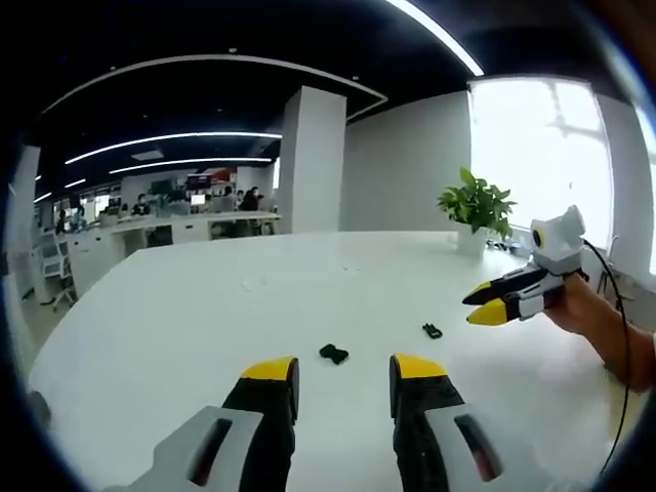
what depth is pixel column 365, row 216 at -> ~3.45 m
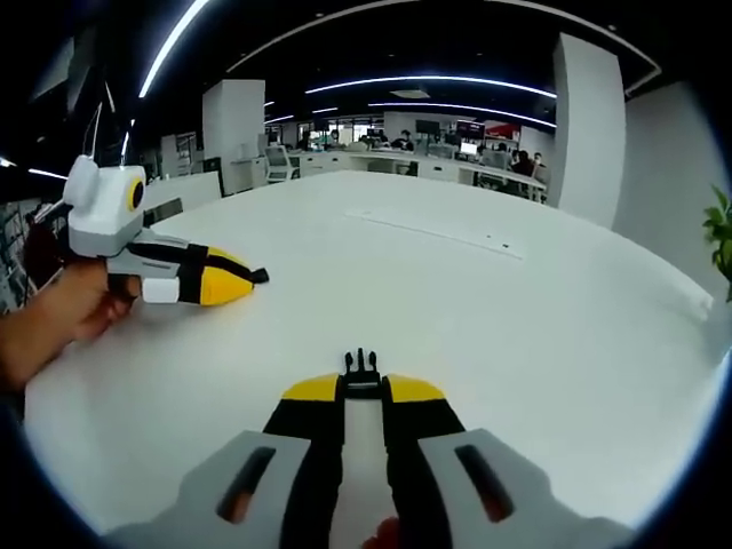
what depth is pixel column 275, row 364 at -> ~0.14 m
